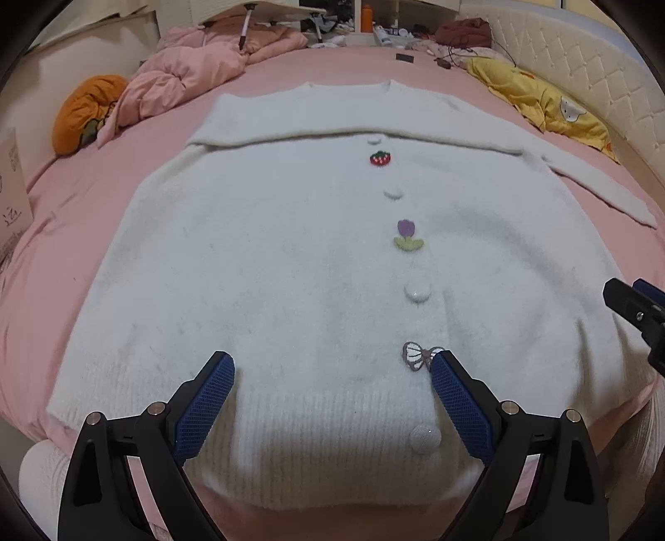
[request] Pixel (310, 256) or pixel (492, 340): which one is nearer the camera?
(a) pixel (310, 256)
(b) pixel (492, 340)
[reply] (b) pixel (492, 340)
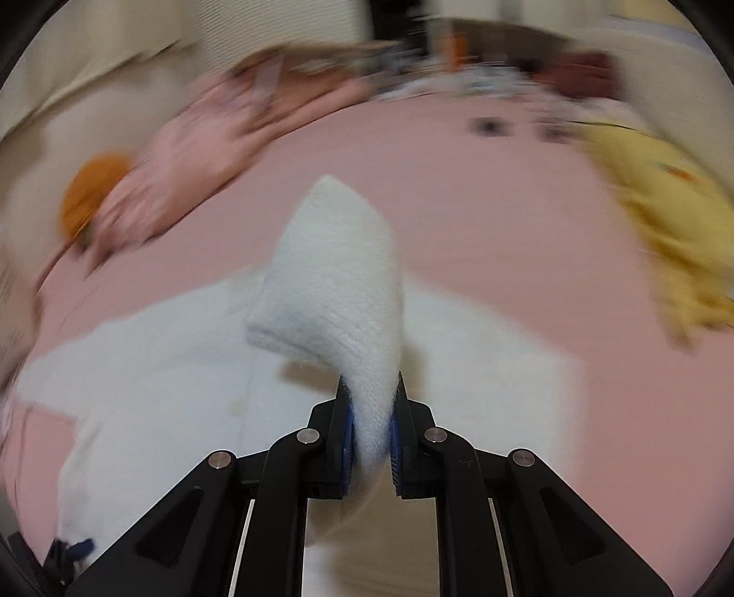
[request] Pixel (599, 326) or pixel (344, 68): which one is nearer the camera?
(a) pixel (599, 326)
(b) pixel (344, 68)
[reply] (a) pixel (599, 326)
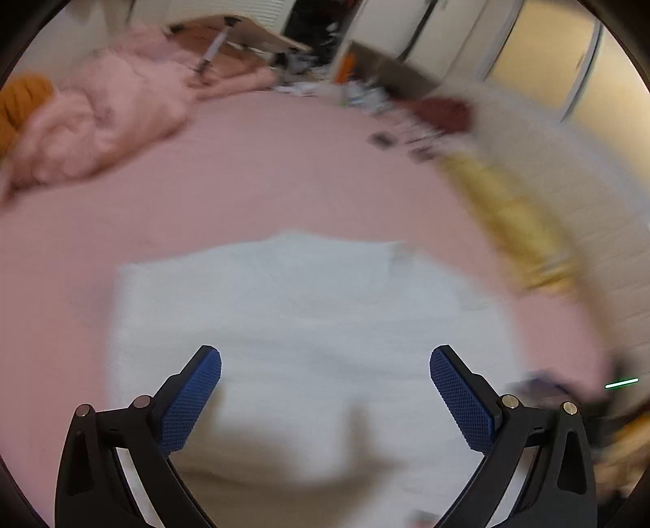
[request] Pixel (334, 319) or pixel (278, 128): which one is nearer the camera?
(a) pixel (278, 128)
(b) pixel (334, 319)
[reply] (b) pixel (334, 319)
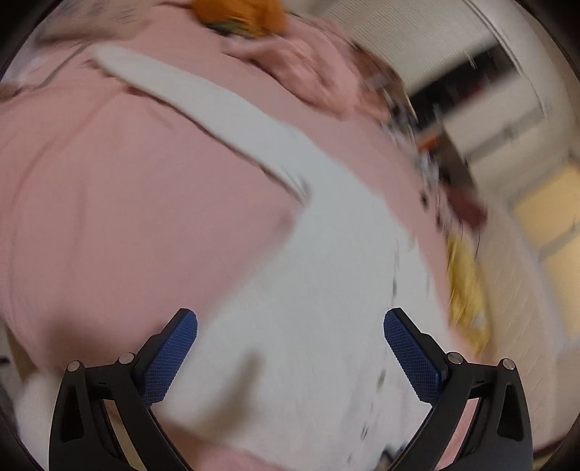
[request] Pixel (322, 166) or pixel (284, 225): which one is nearer the camera?
(a) pixel (322, 166)
(b) pixel (284, 225)
[reply] (b) pixel (284, 225)
